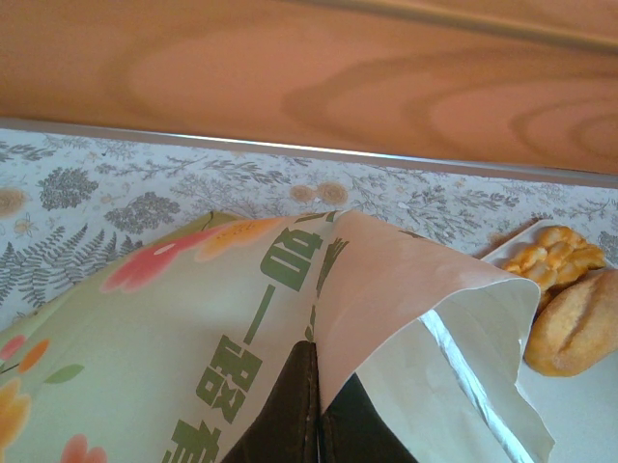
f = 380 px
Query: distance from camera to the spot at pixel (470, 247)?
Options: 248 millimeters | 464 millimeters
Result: 464 millimeters
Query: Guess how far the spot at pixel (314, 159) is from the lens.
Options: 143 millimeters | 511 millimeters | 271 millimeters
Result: 511 millimeters
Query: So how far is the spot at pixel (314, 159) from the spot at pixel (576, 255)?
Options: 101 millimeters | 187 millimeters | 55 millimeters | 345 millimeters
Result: 345 millimeters
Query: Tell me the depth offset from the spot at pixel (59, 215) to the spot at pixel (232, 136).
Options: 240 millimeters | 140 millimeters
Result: 140 millimeters
